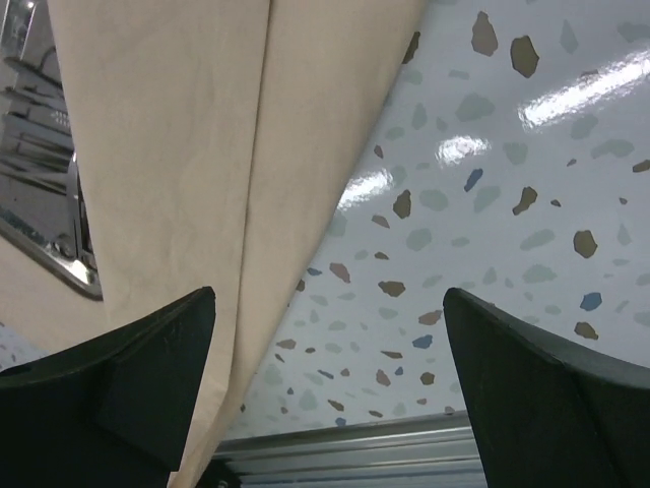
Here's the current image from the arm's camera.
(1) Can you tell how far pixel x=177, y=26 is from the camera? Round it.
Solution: 0.23 m
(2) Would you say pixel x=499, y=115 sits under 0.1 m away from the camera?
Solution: no
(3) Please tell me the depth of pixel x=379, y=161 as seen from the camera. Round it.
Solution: 0.25 m
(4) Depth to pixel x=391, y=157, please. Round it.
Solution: 0.25 m
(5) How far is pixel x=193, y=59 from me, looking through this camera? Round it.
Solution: 0.24 m
